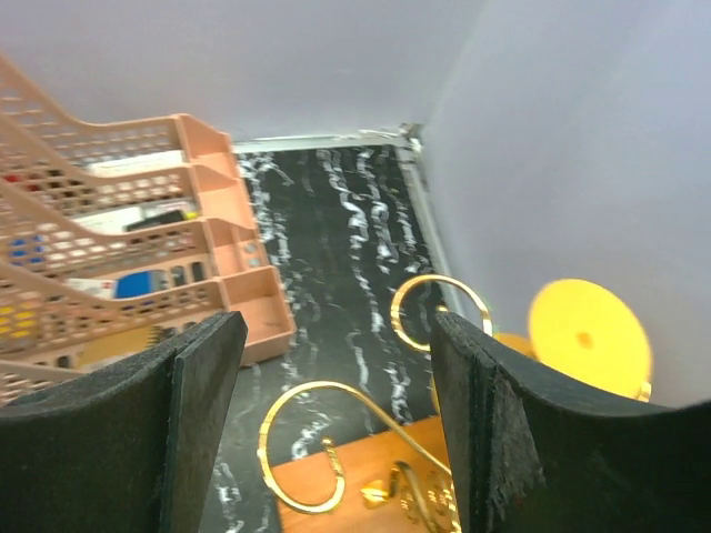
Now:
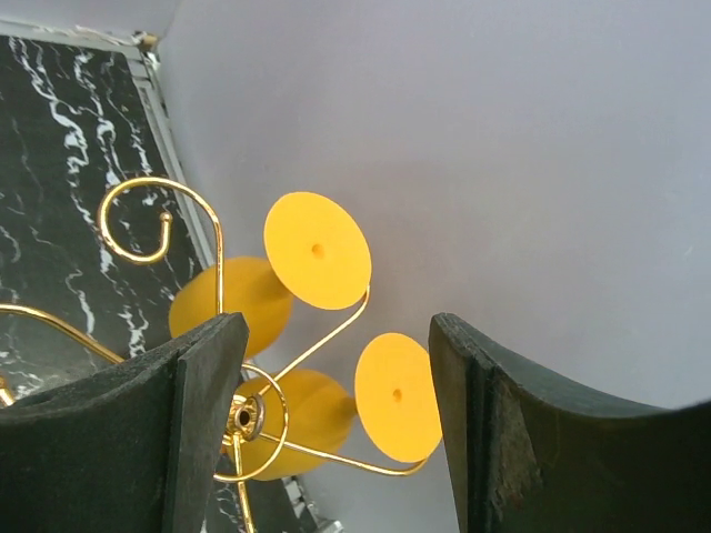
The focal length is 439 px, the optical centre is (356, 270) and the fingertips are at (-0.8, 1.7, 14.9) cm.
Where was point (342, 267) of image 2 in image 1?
[614, 358]
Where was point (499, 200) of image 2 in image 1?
out of view
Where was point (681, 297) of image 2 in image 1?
out of view
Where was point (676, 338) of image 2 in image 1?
out of view
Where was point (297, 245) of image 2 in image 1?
[563, 333]
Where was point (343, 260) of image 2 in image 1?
[615, 350]
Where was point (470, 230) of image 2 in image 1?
out of view
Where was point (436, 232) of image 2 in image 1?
out of view
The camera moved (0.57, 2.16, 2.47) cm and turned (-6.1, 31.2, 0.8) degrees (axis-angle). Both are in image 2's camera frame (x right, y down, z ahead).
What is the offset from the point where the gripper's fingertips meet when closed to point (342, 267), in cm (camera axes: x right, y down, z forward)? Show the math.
In image 1: (614, 358)
Lens distortion: small
Corrected for the turn = (614, 358) rotated by (6.1, -31.2, -0.8) degrees = (349, 299)
Shift in y = 299 - 267 = 32 px
Pixels from centre = 299 - 270 = 29 px
Depth = (focal length * move down - pixels from centre * move ahead) / shift = (439 * 2.16 - 29 * 2.47) / 32 = (948.24 - 71.63) / 32 = 876.61 / 32 = 27.4 cm
Right of the camera = (x - centre x) * depth / focal length = (342 - 356) * 27.4 / 439 = -0.9 cm
Down from the camera = (y - centre y) * depth / focal length = (267 - 270) * 27.4 / 439 = -0.2 cm
Offset = (right, down, depth) - fingertips = (-0.9, -0.2, 27.4) - (-0.8, 1.7, 14.9) = (-0.1, -1.9, 12.5) cm
Would closing now pinch that exact spot? no
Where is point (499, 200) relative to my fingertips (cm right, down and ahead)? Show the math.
In image 1: out of view, so can't triangulate
Depth ≈ 31.5 cm
Right of the camera = (x - centre x) * depth / focal length = (499 - 356) * 31.5 / 439 = 10.3 cm
Down from the camera = (y - centre y) * depth / focal length = (200 - 270) * 31.5 / 439 = -5.0 cm
Offset = (right, down, depth) - fingertips = (10.3, -5.0, 31.5) - (-0.8, 1.7, 14.9) = (11.1, -6.7, 16.6) cm
Would closing now pinch that exact spot? no
